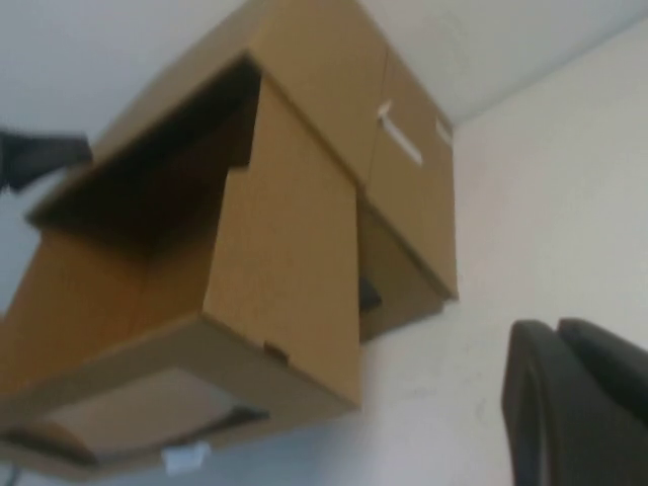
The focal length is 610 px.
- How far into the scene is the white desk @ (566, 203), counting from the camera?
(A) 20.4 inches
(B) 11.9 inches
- A
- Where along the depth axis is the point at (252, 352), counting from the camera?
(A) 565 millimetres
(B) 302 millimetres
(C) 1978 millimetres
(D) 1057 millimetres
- B
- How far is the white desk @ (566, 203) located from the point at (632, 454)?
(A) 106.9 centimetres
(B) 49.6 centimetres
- B
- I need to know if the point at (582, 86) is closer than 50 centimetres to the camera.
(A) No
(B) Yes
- A
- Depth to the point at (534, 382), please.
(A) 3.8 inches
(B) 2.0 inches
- A
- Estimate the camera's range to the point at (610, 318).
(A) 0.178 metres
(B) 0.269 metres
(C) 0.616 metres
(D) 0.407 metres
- D
